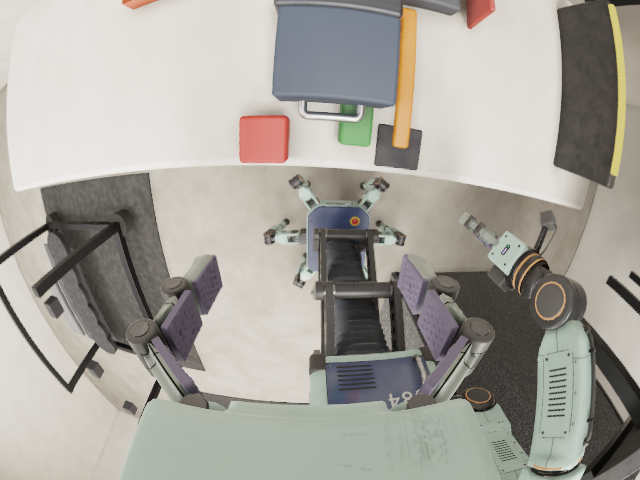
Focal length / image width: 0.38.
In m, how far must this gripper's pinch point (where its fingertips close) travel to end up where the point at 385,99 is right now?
0.309

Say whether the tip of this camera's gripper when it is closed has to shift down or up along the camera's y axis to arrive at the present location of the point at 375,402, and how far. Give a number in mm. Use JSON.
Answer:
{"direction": "down", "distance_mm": 21}

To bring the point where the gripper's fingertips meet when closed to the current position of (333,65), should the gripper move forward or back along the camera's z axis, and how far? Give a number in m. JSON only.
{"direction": "forward", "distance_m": 0.156}

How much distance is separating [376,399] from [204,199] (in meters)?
1.437

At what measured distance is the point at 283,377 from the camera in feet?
7.430

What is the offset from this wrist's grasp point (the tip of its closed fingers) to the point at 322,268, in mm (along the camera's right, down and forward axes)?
(15, 85, 746)

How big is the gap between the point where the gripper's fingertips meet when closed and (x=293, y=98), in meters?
0.308

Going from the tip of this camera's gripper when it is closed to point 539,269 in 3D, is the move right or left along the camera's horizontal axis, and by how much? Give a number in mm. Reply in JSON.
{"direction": "right", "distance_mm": 292}

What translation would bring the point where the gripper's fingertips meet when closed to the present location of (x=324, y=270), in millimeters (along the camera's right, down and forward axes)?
(22, 92, 743)

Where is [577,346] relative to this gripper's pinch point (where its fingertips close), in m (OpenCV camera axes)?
(0.287, 0.098, 0.003)

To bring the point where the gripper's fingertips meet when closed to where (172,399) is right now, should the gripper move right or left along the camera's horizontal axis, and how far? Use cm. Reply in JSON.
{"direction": "left", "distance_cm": 4.1}

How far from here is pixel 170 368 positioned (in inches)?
2.45

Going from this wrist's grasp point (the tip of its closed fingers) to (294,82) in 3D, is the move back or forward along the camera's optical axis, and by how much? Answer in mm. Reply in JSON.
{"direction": "forward", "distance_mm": 166}

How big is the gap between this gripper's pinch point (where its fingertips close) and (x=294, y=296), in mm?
1688

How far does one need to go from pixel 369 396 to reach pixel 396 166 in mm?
465

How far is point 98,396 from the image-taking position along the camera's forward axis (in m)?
2.918

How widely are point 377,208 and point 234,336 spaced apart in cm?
159.8

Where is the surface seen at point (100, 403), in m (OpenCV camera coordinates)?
(-4.727, 3.521, 2.901)

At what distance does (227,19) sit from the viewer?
331 millimetres

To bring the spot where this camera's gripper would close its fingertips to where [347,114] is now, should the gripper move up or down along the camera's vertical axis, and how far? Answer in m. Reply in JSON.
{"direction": "up", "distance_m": 0.230}
